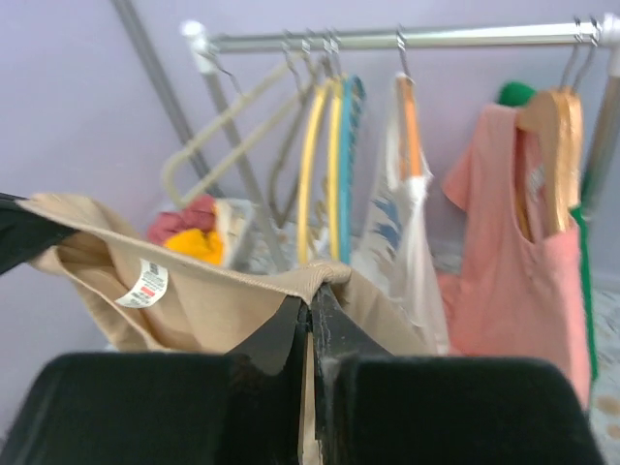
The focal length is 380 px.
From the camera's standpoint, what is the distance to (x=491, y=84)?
58.3 cm

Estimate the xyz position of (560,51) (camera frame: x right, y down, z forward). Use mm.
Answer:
(339, -255, 515)

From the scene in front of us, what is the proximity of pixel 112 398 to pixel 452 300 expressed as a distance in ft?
2.39

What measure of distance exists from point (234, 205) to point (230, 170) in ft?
0.47

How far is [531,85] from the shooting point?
555 mm

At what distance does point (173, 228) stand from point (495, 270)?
2.326ft

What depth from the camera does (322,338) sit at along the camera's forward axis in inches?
3.48

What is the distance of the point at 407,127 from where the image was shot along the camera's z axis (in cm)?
41.0

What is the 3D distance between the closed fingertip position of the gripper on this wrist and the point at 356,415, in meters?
0.12

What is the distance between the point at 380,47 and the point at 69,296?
80.3cm

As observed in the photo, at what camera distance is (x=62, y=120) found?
0.74m

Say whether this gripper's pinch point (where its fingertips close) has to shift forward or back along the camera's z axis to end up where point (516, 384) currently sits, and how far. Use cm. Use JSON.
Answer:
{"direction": "back", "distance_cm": 11.7}

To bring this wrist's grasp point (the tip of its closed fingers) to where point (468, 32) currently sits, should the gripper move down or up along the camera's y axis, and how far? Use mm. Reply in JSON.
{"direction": "up", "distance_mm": 211}

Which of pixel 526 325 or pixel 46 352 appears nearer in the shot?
pixel 526 325

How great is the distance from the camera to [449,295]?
71.2 centimetres

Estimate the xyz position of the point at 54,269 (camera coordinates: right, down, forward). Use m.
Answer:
(-0.166, 0.021, 0.240)

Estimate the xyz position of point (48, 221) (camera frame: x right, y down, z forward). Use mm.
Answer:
(-171, -10, 243)

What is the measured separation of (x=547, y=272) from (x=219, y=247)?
68.6cm

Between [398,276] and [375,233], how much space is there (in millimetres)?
357

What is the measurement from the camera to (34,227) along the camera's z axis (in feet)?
0.79

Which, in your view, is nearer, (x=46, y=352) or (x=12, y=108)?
(x=12, y=108)

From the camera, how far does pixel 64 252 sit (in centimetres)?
24.7

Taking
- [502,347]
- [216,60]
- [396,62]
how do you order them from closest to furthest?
[502,347], [216,60], [396,62]

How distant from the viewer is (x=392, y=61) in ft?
2.06

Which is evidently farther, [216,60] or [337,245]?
[216,60]

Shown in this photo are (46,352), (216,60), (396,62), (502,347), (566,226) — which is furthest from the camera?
(46,352)

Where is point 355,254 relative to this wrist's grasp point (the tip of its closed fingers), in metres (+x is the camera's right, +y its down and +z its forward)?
(0.096, 0.021, 0.723)
